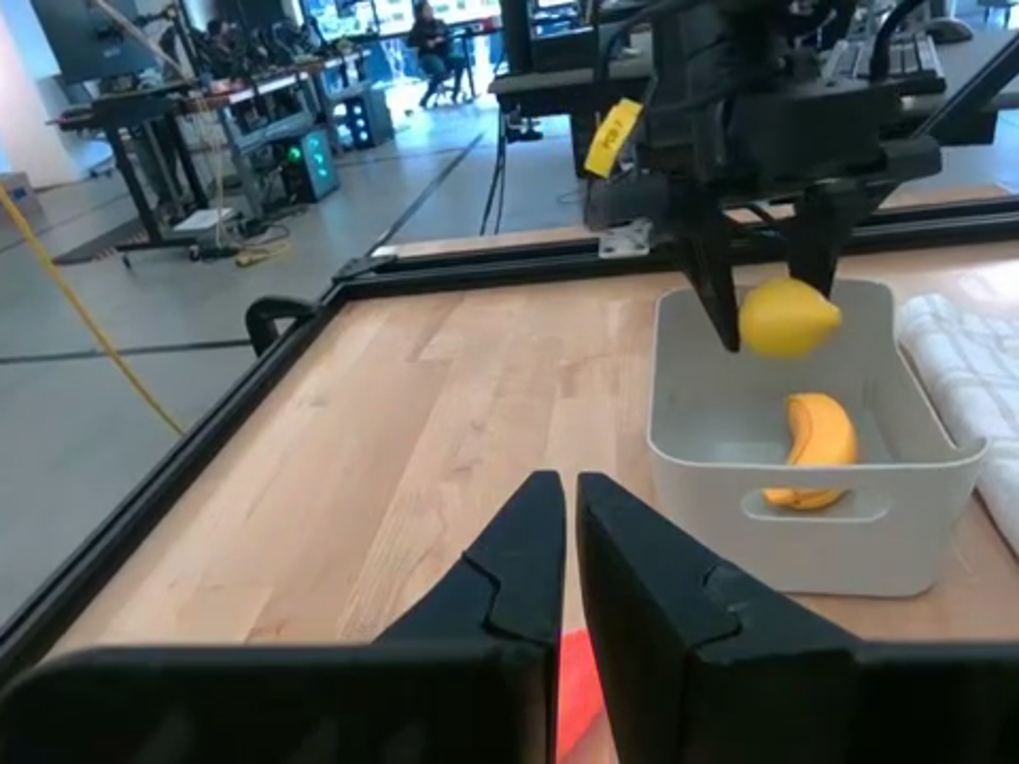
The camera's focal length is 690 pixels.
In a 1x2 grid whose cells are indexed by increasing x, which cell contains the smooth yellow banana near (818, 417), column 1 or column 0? Column 1
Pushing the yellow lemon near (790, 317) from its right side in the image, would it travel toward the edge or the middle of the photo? The middle
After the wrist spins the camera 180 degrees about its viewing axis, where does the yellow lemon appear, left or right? Left
